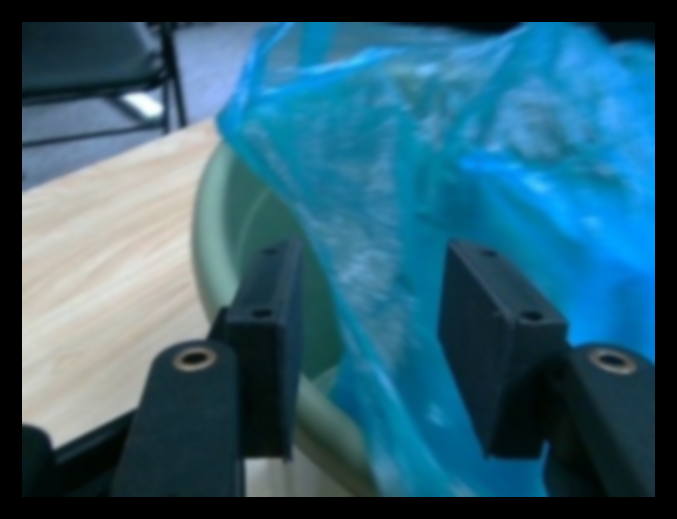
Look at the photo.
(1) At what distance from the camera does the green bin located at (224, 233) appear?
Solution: 14.1 centimeters.
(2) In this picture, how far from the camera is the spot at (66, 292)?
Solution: 36.2 centimeters.
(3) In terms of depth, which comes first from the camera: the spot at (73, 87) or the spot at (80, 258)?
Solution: The spot at (80, 258).
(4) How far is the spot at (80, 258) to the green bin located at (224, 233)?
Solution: 30.2 centimeters.
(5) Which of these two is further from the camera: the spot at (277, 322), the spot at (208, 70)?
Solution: The spot at (208, 70).
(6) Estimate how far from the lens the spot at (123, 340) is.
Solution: 33.8 centimeters.
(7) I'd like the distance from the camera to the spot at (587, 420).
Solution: 6.1 centimeters.
